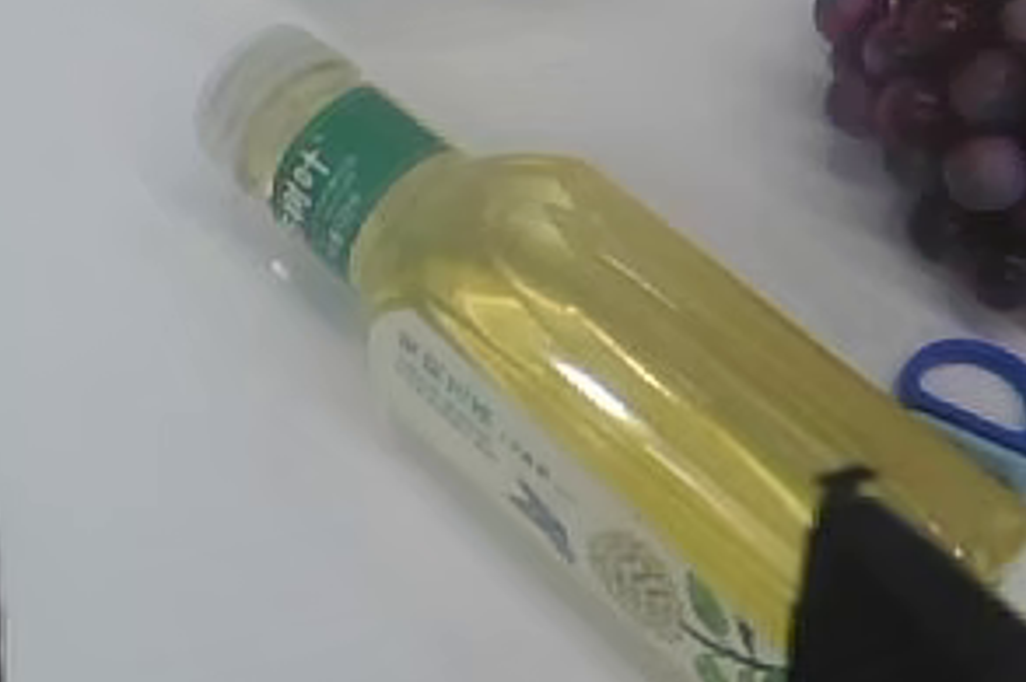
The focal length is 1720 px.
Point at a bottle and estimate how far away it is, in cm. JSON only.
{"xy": [646, 417], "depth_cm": 34.1}
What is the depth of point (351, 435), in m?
0.40
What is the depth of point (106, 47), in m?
0.48
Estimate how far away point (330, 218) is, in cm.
39.0
